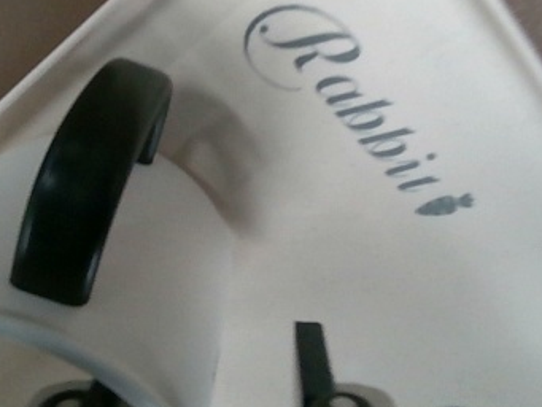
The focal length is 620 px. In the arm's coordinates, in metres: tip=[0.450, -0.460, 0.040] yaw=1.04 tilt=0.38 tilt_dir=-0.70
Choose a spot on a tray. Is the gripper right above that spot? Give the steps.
Tray: at (418, 197)
Going straight down, the gripper lands at: (237, 266)
Gap right in the picture ≈ 0.057 m
Gap up in the picture ≈ 0.028 m
Picture right, in the arm's axes = (cos(yaw), sin(yaw)) = (cos(1.04), sin(1.04)) = (0.506, 0.862)
Picture up, in the arm's axes = (-sin(yaw), cos(yaw)) = (-0.862, 0.506)
Move = gap right × picture right + gap up × picture up = 0.057 × (0.506, 0.862) + 0.028 × (-0.862, 0.506) = (0.005, 0.063) m
Target = tip + move = (0.450, -0.460) + (0.005, 0.063) = (0.455, -0.397) m
Length of the move = √(0.005² + 0.063²) = 0.063 m
Lined up (within 0.02 m)? 0.063 ≥ 0.02, so no
